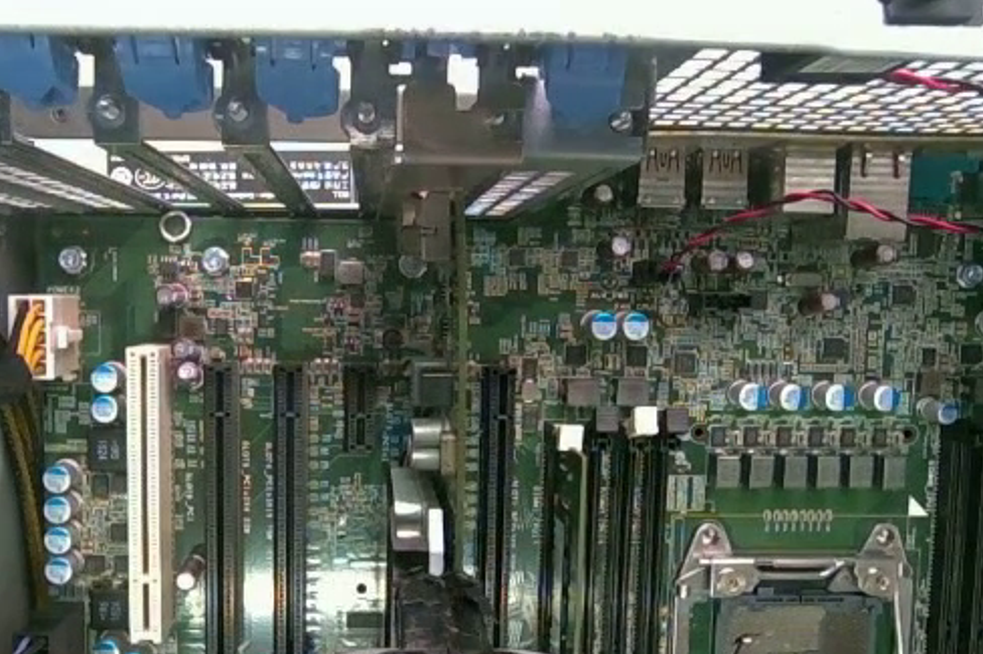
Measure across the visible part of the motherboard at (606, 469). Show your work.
Physical span ~ 28.2 cm
Edge pixels: (47, 445), (967, 486)
Span in pixels = sqrt((967 - 47)**2 + (486 - 445)**2) = 921 px
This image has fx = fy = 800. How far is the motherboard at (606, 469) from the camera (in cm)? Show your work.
Depth = focal length * physical span / span in pixels = 800 * 28.2 / 921 = 24.5 cm
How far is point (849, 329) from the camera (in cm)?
24.0
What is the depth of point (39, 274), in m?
0.234
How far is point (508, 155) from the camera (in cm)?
12.5
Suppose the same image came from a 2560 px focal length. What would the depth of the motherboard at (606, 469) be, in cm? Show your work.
Depth = focal length * physical span / span in pixels = 2560 * 28.2 / 921 = 78.4 cm
